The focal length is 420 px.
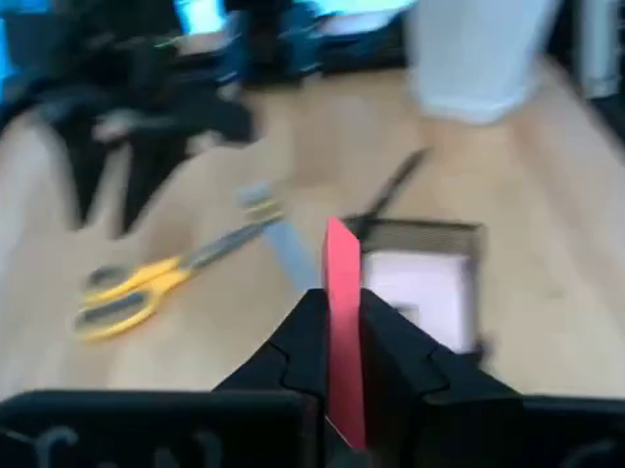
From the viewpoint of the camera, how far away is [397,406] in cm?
6.9

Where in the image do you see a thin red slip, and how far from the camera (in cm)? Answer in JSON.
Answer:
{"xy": [343, 330], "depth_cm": 9.2}

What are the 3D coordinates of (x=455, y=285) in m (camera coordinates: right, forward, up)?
(0.112, 0.335, -0.041)

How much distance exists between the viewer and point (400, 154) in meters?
0.448

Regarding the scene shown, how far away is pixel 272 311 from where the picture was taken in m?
0.342

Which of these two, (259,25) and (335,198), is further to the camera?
(259,25)

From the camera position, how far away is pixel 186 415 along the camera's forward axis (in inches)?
1.35

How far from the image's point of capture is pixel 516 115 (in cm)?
47.2

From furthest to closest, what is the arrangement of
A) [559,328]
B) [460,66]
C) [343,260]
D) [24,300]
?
[460,66] > [24,300] > [559,328] > [343,260]

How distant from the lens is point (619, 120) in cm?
44.5

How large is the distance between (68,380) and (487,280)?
0.340 m

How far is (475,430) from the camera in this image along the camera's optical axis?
4.7 cm

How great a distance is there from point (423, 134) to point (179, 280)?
0.976 feet

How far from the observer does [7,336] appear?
0.346 m

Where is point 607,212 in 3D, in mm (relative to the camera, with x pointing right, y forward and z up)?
(259, 376, 19)

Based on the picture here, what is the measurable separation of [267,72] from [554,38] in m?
0.357

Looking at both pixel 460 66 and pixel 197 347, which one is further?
pixel 460 66

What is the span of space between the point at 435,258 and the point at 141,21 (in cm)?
27.7
